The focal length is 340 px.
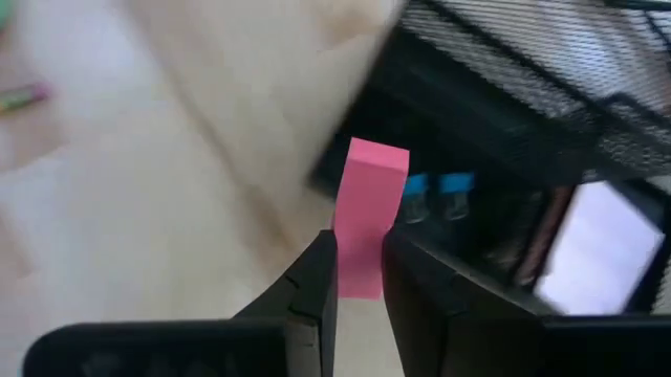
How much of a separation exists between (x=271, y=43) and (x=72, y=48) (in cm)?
10.2

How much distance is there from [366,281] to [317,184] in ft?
0.288

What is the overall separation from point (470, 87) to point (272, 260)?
147 millimetres

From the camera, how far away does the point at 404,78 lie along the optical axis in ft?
0.632

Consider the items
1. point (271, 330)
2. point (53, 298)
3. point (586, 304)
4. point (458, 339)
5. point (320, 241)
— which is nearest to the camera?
point (271, 330)

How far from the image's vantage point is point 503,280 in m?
0.181

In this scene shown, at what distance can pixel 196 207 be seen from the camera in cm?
17.4

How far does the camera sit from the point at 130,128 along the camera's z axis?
17.4 cm

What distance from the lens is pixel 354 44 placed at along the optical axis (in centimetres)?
19.4

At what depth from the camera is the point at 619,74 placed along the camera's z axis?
0.697 feet

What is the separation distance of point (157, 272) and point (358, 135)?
12.4 cm

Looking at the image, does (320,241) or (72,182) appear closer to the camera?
(320,241)

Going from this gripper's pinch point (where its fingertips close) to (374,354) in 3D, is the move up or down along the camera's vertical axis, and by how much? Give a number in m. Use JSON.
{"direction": "down", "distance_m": 0.070}

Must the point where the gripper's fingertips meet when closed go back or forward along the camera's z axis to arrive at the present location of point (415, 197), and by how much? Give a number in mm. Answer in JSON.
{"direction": "forward", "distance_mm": 74}

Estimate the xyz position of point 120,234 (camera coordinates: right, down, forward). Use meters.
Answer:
(-0.107, 0.024, 0.168)

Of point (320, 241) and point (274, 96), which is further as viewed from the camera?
point (274, 96)

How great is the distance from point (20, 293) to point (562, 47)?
0.327 metres

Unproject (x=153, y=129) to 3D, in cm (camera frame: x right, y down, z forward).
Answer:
(-9.4, -2.9, 17.5)

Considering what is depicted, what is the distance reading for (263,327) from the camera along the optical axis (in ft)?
0.111

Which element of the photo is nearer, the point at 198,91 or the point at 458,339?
the point at 458,339

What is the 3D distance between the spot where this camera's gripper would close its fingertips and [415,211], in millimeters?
81

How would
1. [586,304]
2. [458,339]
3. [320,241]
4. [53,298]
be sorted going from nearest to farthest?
[458,339] < [320,241] < [53,298] < [586,304]

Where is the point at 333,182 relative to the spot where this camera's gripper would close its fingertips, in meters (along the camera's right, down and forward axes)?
(-0.011, -0.020, 0.072)

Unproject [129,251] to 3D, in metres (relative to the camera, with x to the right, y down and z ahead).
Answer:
(-0.102, 0.033, 0.167)

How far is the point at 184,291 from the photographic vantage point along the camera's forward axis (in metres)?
0.168

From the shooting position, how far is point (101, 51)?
0.578 ft

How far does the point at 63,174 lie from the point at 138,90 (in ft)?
0.183
